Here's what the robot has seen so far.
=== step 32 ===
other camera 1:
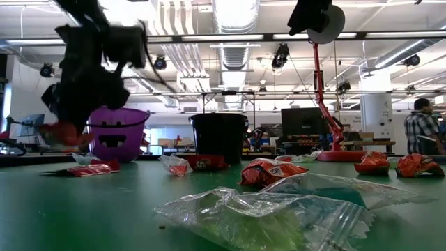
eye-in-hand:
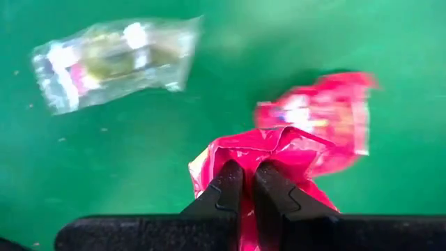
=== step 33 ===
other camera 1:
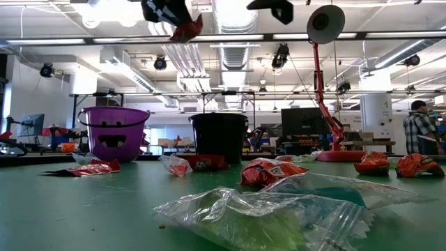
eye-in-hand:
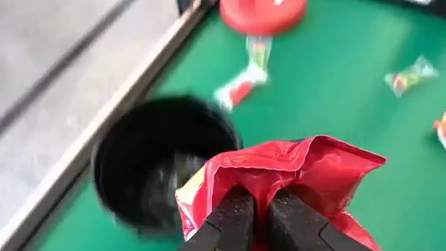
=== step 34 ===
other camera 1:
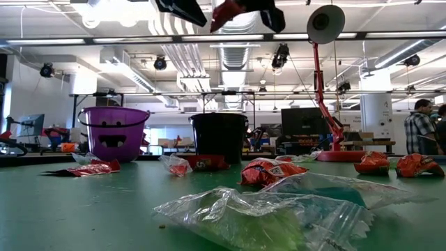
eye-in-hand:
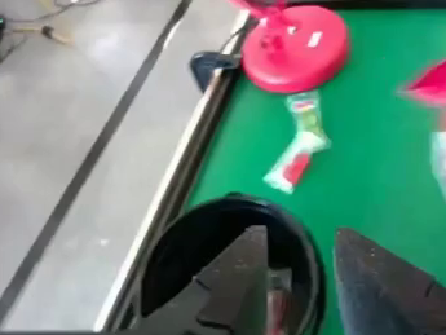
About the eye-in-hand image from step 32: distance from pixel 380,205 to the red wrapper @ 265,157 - 18.0 cm
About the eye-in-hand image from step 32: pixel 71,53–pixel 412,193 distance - 28.3 cm
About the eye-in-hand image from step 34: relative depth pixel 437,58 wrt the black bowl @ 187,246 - 11.3 cm
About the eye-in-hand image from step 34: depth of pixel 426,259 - 37.9 cm
